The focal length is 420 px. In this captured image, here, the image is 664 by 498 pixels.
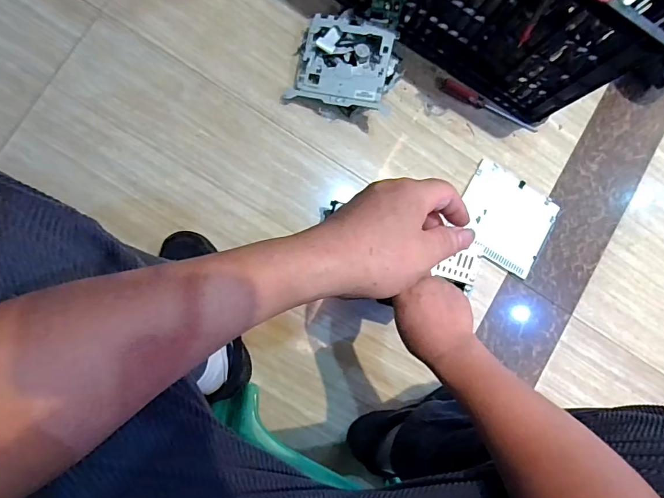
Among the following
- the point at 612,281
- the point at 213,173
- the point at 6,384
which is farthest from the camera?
the point at 612,281

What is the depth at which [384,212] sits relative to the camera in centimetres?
25.2

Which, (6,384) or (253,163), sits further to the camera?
(253,163)

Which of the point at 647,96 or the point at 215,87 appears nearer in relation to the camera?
the point at 215,87

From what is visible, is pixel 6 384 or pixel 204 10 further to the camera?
pixel 204 10

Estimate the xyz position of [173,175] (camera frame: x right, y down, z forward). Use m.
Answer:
(-0.260, -0.120, 0.706)

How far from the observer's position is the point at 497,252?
756 millimetres

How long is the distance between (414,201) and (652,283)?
2.617ft

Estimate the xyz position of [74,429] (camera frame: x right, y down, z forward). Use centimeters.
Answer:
(-11.9, 8.4, 19.7)

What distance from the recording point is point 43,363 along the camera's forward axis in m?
0.191

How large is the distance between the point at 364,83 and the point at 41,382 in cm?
62.4

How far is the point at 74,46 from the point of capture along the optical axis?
713mm

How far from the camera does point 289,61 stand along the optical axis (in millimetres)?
735

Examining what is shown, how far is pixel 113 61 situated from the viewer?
0.714 metres

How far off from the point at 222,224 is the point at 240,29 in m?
0.335

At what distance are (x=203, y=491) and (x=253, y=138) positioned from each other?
1.828 feet

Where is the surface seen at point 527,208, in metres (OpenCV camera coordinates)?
(0.367, -0.075, 0.769)

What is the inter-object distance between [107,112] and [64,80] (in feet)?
0.269

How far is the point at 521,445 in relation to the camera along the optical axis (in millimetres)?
338

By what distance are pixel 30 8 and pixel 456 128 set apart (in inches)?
28.93

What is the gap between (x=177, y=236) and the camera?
0.655 metres

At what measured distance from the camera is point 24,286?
0.250 metres

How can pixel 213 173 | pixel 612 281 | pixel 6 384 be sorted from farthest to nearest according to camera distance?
pixel 612 281
pixel 213 173
pixel 6 384
